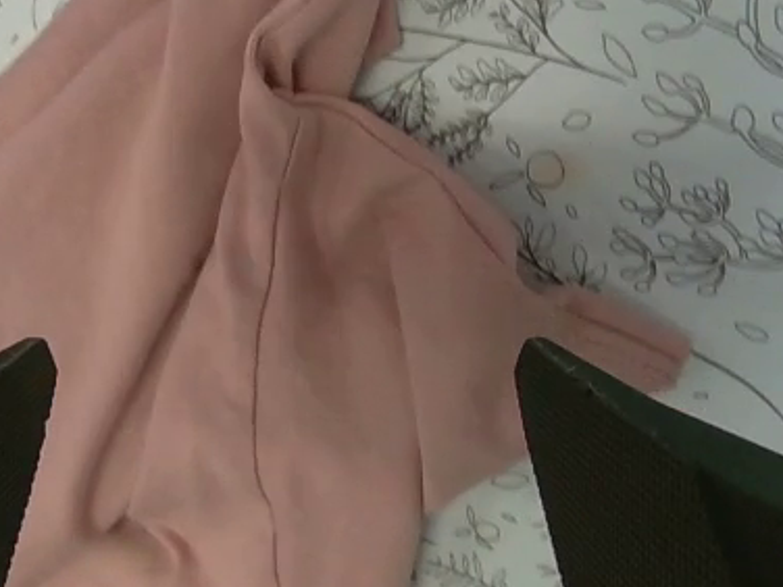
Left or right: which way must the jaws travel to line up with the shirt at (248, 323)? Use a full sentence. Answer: With the gripper as reference, the shirt at (248, 323) sits to the left.
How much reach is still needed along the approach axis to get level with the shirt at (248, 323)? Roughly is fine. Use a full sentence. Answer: The gripper's remaining advance to be level with the shirt at (248, 323) is 5 centimeters.
